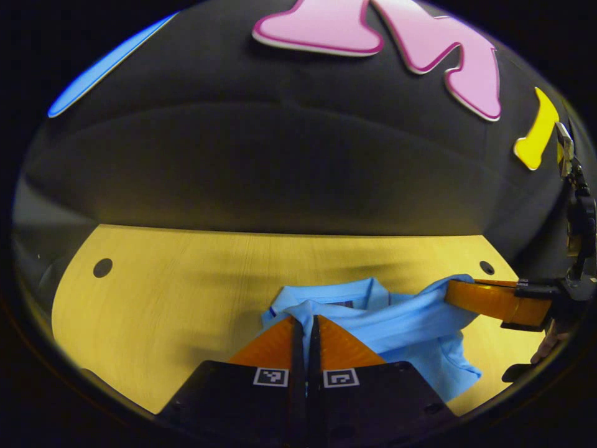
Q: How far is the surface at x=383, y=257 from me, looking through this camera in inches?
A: 12.7 inches.
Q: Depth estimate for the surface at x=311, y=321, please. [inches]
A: 4.7 inches or so.
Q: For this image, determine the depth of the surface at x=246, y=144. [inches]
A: Estimated at 7.5 inches.
